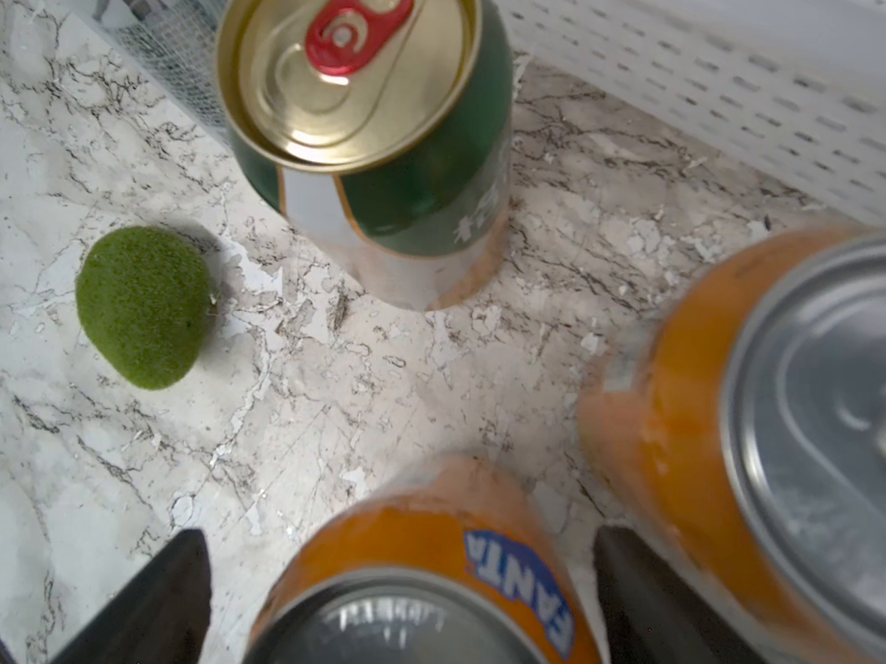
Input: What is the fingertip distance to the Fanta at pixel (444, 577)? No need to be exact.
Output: 28 mm
